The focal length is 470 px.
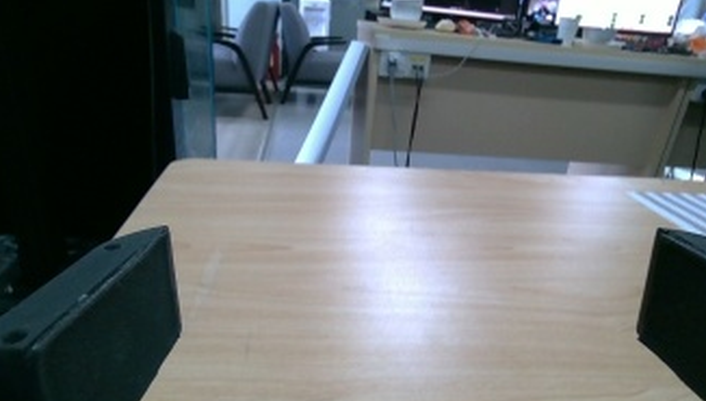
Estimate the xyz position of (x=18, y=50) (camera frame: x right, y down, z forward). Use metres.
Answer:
(-0.789, -0.352, 1.137)

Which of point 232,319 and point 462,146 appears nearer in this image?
point 232,319

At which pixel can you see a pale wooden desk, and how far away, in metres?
(535,96), 1.608 metres

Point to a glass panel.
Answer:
[191,55]

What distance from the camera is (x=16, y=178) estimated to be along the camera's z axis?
3.985ft

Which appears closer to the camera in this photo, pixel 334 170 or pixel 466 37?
pixel 334 170

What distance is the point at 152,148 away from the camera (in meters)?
1.308

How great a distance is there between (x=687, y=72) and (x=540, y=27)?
53.7cm

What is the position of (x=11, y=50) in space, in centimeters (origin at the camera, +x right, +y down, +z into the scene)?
(-79.5, -34.8, 112.4)

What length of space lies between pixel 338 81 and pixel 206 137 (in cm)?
58.2

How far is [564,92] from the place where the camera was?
1612 mm

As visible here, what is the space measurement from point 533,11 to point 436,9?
0.389 meters

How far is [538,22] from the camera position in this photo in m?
1.881

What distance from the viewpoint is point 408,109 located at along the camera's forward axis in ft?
5.249

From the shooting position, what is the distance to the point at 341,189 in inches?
18.06

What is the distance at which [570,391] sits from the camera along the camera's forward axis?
0.758 ft

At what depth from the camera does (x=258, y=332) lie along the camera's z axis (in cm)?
25.7

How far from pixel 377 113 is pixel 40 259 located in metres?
1.092
